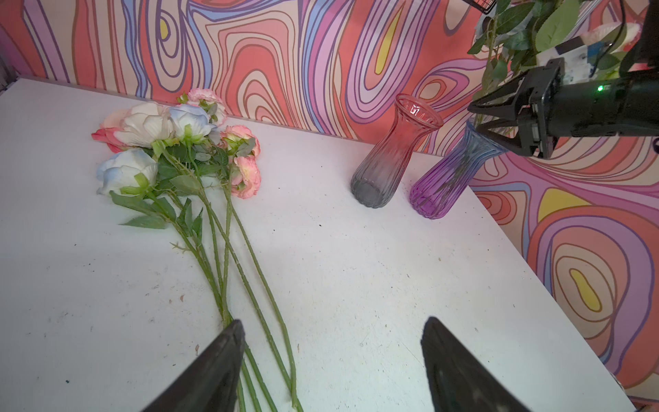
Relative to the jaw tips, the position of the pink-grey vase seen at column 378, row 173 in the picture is higher.
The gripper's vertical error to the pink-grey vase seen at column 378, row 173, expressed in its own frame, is 8 cm down.
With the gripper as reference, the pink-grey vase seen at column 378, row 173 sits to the right.
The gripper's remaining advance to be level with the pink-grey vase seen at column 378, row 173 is 40 cm.
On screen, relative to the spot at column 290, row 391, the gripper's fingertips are higher.
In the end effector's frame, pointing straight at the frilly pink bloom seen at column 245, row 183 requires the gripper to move down.
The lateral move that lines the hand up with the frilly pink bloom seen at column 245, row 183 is 15 cm to the left.
